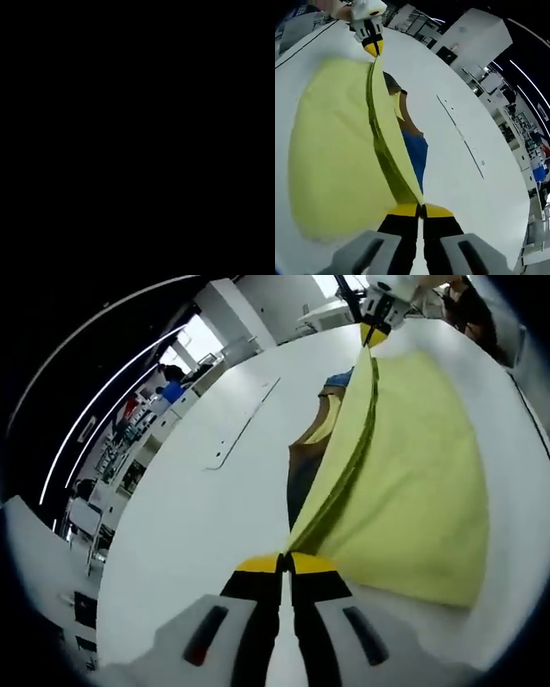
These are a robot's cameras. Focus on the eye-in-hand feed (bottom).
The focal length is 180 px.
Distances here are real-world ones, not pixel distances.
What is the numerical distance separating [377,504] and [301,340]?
777 mm

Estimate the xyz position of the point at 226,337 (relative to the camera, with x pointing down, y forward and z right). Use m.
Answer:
(-3.410, 3.232, -1.209)

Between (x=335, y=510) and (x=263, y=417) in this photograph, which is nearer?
(x=335, y=510)

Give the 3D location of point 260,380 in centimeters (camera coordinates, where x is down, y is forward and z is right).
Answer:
(-29.1, 47.1, -4.5)

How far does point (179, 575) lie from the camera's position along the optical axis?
0.214 m

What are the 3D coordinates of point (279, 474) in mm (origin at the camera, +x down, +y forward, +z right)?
(-8, 221, 5)

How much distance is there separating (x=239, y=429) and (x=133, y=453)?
2.298 m

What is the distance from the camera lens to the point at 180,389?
1.996 metres

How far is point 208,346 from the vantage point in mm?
4041

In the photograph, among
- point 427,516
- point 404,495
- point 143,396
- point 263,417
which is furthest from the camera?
point 143,396

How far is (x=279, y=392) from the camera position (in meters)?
0.355

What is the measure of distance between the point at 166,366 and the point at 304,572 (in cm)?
510.0

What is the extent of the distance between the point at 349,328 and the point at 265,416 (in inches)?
21.45

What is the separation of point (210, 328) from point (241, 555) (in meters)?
5.682

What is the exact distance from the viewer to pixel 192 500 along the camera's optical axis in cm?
29.6

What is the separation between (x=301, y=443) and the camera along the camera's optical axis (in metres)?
0.219

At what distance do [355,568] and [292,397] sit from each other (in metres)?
0.302

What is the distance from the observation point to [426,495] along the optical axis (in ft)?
0.373

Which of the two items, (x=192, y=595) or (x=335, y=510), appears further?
(x=192, y=595)

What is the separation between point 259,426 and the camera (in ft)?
1.025

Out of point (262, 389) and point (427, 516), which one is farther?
point (262, 389)

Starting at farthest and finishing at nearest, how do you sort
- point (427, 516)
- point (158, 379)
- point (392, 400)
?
1. point (158, 379)
2. point (392, 400)
3. point (427, 516)

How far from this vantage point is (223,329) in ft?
9.969
